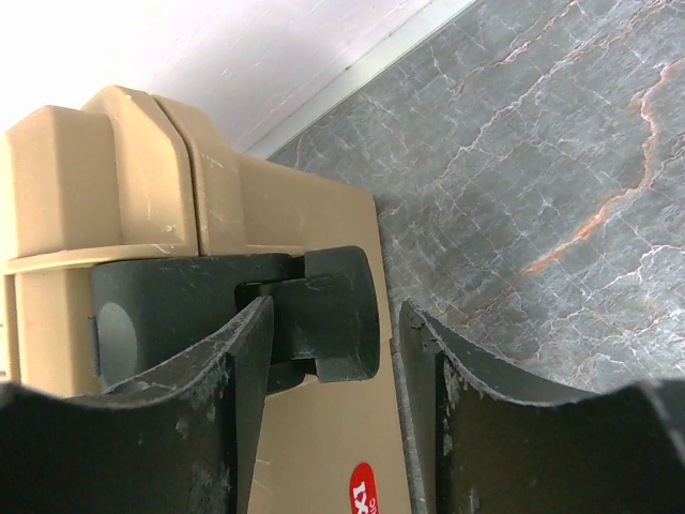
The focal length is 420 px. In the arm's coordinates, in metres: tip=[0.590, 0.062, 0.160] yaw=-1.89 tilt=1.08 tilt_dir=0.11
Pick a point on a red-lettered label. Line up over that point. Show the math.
Red-lettered label: pixel (362, 482)
Going straight down, the gripper lands at: (339, 307)
Offset right in the picture ~ -0.047 m, after correcting for the viewing angle (in raw pixels, the point is right of the landing spot)
Offset up in the picture ~ -0.106 m
Picture right, in the arm's axes = (cos(yaw), sin(yaw)) = (cos(-1.89), sin(-1.89)) = (-0.314, -0.949)
Picture up, in the arm's axes = (-sin(yaw), cos(yaw)) = (0.949, -0.314)
Move = offset right * picture right + offset up * picture up = -0.047 * (-0.314, -0.949) + (-0.106) * (0.949, -0.314) = (-0.086, 0.078) m
New position = tip + move = (0.590, 0.062) + (-0.086, 0.078) = (0.504, 0.140) m
Length of the move = sqrt((-0.086)**2 + 0.078**2) = 0.116 m
Lined up to begin with (within 0.02 m)? 0.116 >= 0.02, so no
